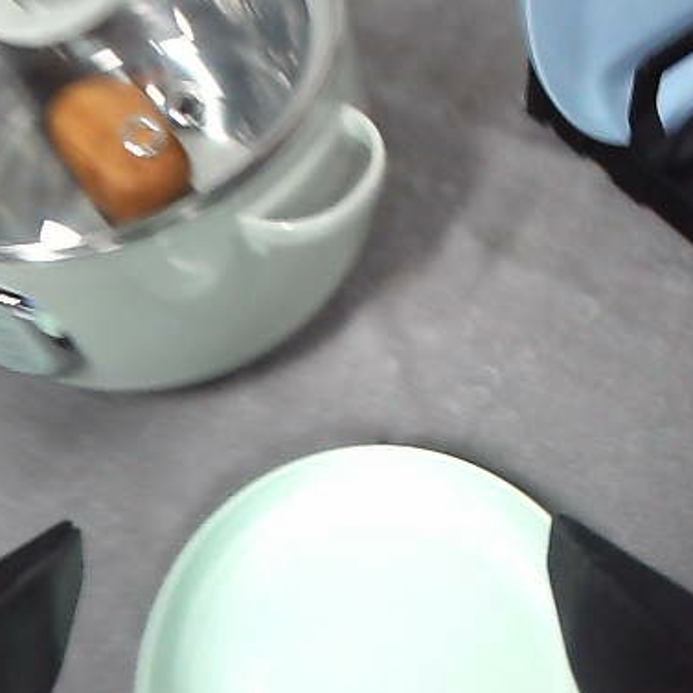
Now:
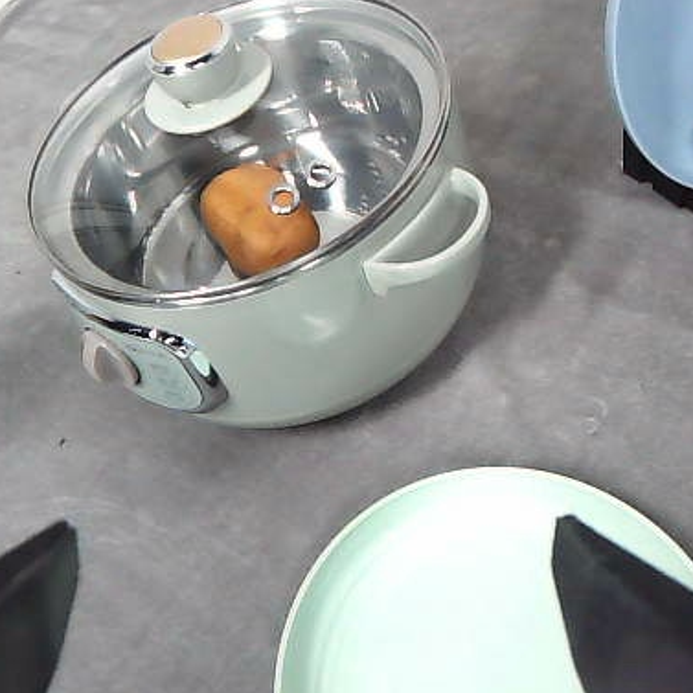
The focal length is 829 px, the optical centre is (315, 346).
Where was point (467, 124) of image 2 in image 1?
[360, 46]
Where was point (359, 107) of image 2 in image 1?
[237, 14]
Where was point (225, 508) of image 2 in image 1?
[83, 480]
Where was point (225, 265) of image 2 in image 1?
[80, 196]
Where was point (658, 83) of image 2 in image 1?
[573, 19]
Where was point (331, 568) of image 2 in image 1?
[201, 556]
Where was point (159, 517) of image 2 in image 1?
[7, 490]
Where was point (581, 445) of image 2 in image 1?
[472, 418]
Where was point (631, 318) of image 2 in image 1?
[528, 278]
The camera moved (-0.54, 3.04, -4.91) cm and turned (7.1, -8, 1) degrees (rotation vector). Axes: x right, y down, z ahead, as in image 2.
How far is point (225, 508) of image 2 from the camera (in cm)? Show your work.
Same point in image 1: (83, 480)
Lens distortion: small
Corrected for the turn = (83, 480) rotated by (-7.1, 8, -1) degrees = (203, 586)
Parallax in y = 586 - 508 = 78 px
Pixels from centre = 586 - 346 = 240 px
Depth = (focal length * move down - pixels from centre * move ahead) / parallax = (829 * 3.04 - 240 * (-4.91)) / 78 = (2520.16 - (-1178.4)) / 78 = 3698.56 / 78 = 47.4 cm
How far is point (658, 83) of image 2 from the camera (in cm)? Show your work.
Same point in image 1: (573, 19)
Lens distortion: small
Corrected for the turn = (573, 19) rotated by (-7.1, 8, -1) degrees = (688, 113)
Parallax in x = 688 - 658 = 30 px
Pixels from centre = 688 - 315 = 373 px
Depth = (focal length * move right - pixels from centre * move ahead) / parallax = (829 * (-0.54) - 373 * (-4.91)) / 30 = (-447.66 - (-1831.43)) / 30 = 1383.77 / 30 = 46.1 cm
